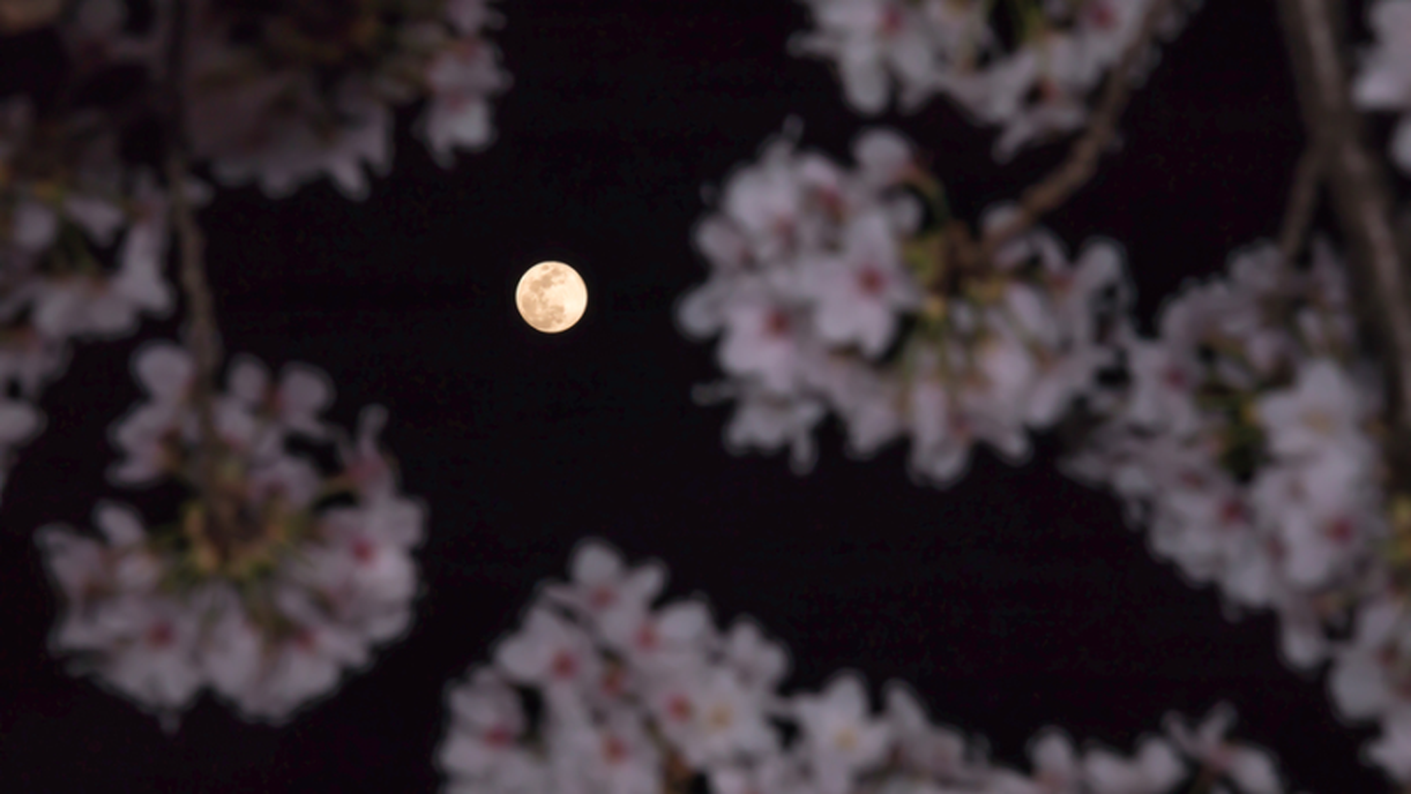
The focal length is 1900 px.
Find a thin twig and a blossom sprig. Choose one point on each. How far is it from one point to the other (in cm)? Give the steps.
Thin twig: at (1300, 203), depth: about 49.8 cm
Blossom sprig: at (893, 311), depth: about 52.1 cm
Difference in the image plane: about 10.8 cm
Depth difference = 52.1 - 49.8 = 2.3 cm
Straight-line distance = sqrt(difference in the image plane^2 + depth difference^2) = sqrt(10.8^2 + 2.3^2) = 11.0 cm
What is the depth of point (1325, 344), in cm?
52.3
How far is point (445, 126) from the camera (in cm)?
59.2
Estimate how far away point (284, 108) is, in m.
0.56
